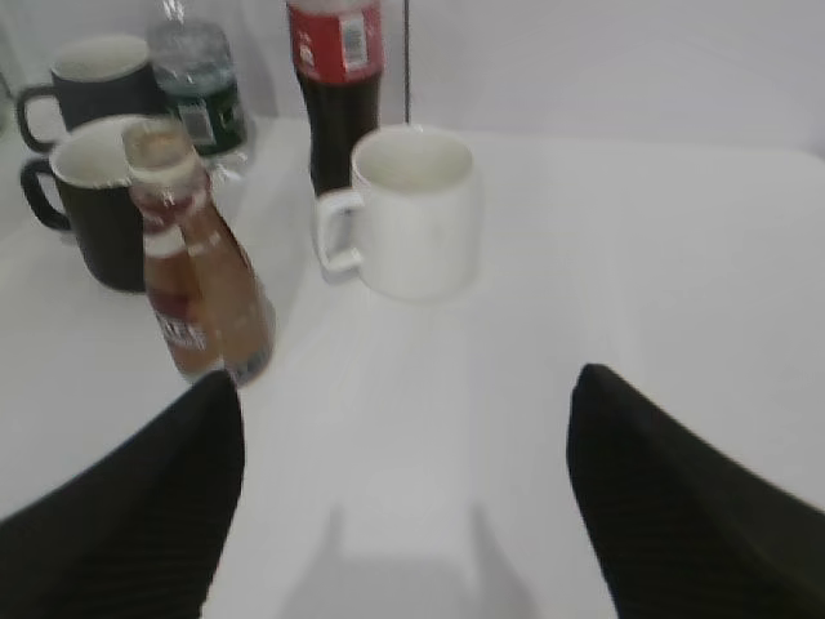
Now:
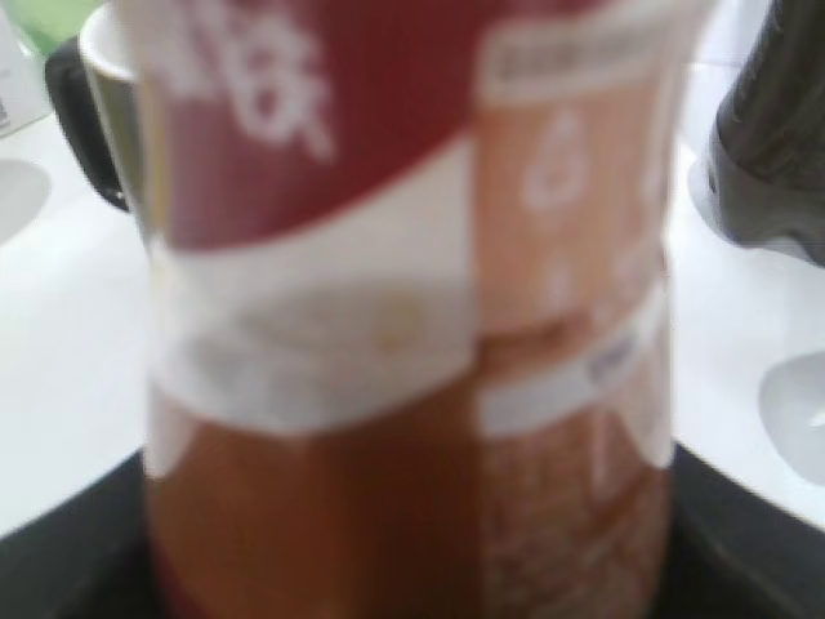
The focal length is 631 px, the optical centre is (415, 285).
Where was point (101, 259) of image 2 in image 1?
[34, 262]
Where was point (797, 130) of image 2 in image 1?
[323, 169]
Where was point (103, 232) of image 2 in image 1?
[29, 250]
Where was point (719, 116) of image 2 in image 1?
[311, 161]
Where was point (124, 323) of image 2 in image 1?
[57, 284]
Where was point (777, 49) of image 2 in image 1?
[313, 139]
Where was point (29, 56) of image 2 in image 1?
out of view
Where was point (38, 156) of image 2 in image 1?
out of view
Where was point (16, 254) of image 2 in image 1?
out of view
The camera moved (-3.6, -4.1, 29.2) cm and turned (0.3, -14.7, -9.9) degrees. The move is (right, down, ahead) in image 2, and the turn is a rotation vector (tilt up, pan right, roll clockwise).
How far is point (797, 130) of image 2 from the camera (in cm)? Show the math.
Same point in image 1: (323, 169)
Lens distortion: small
With the camera's turn undone = (323, 169) rotated by (-0.3, 14.7, 9.9) degrees = (506, 172)
Shift in x = 506 − 797 = -291 px
Pixels from centre = 506 − 415 = 91 px
Depth = (focal length × move right − pixels from centre × move ahead) ÷ shift = (631 × (-3.6) − 91 × 29.2) ÷ (-291) = (-2271.6 − 2657.2) ÷ (-291) = -4928.8 ÷ (-291) = 16.9 cm
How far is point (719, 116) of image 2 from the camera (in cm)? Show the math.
Same point in image 1: (311, 161)
Lens distortion: small
With the camera's turn undone = (311, 161) rotated by (-0.3, 14.7, 9.9) degrees = (496, 163)
Shift in x = 496 − 719 = -223 px
Pixels from centre = 496 − 415 = 81 px
Depth = (focal length × move right − pixels from centre × move ahead) ÷ shift = (631 × (-3.6) − 81 × 29.2) ÷ (-223) = (-2271.6 − 2365.2) ÷ (-223) = -4636.8 ÷ (-223) = 20.8 cm
